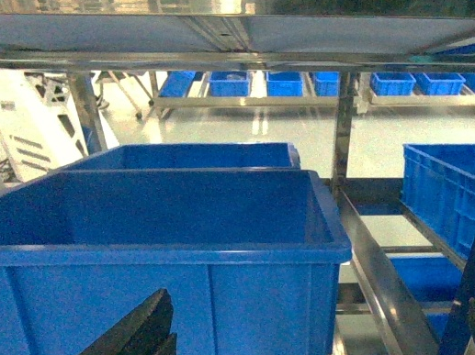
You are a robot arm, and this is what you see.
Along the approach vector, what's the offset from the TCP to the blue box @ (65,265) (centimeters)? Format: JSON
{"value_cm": 20.1}
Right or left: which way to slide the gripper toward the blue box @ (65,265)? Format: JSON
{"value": "left"}
